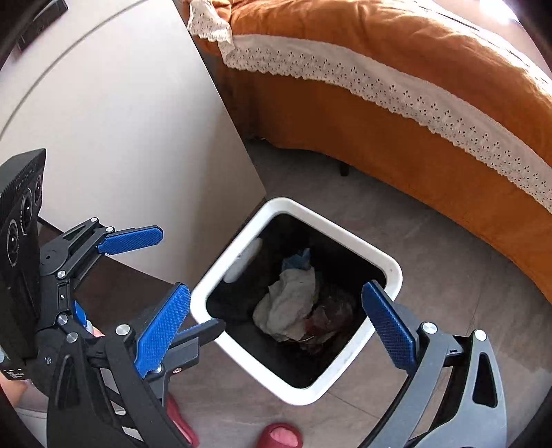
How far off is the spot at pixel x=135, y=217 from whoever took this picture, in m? About 0.290 metres.
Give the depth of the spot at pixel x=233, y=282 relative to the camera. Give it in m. Close to 0.302 metres.
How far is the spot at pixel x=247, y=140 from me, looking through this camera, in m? About 0.814 metres from the camera.
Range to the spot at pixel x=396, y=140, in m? About 0.327 metres.
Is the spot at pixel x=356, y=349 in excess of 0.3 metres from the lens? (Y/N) N
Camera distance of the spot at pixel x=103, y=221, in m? The depth is 0.239 metres.
